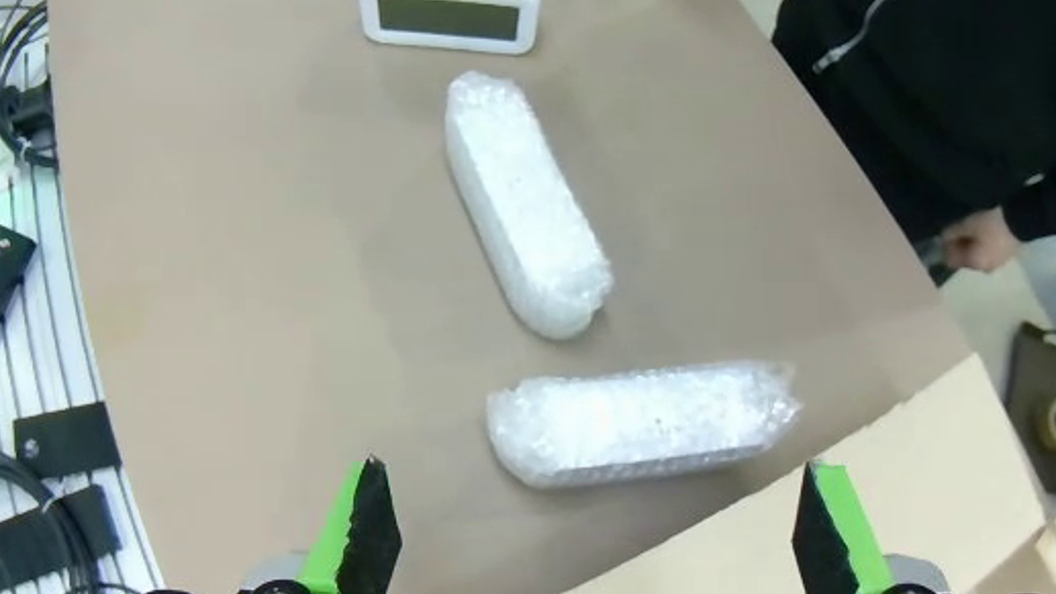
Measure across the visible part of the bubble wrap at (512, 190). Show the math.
Real span ≈ 18.0 cm
Edge pixels: (457, 78), (581, 329)
Span in the image = sqrt((581 - 457)^2 + (329 - 78)^2) = 280 px
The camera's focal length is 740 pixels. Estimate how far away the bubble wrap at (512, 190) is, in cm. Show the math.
Distance from the camera = focal length * real span / span in the image = 740 * 18.0 / 280 = 47.6 cm
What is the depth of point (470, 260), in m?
0.50
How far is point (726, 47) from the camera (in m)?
0.61
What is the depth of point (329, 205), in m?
0.51
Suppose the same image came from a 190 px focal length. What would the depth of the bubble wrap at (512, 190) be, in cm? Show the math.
Distance from the camera = focal length * real span / span in the image = 190 * 18.0 / 280 = 12.2 cm
